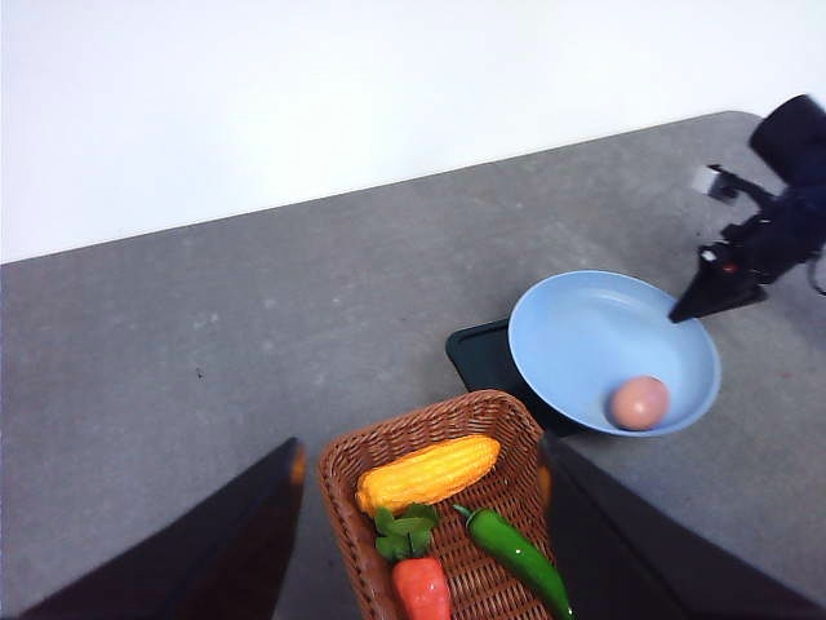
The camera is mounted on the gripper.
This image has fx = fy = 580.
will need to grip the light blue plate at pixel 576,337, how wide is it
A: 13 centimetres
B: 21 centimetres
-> B
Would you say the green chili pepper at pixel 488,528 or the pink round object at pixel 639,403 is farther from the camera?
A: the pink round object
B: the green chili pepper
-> A
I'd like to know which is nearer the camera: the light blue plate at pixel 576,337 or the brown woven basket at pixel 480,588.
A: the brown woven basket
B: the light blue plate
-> A
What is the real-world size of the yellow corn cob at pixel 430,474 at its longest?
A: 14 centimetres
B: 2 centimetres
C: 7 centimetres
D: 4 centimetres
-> A
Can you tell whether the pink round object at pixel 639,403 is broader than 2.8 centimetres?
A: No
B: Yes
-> B
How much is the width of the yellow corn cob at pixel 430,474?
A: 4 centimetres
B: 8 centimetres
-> A
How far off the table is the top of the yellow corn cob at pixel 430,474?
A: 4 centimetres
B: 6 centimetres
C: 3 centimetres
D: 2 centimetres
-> B
